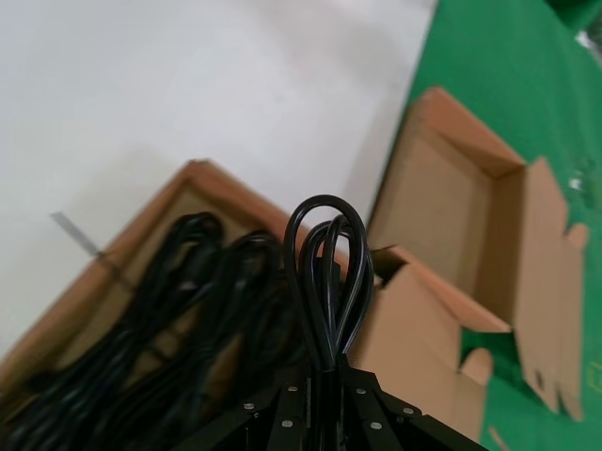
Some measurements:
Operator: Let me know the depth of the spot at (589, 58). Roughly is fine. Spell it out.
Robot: eighty-three centimetres
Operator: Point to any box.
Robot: (141, 221)
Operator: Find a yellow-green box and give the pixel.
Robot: no yellow-green box visible
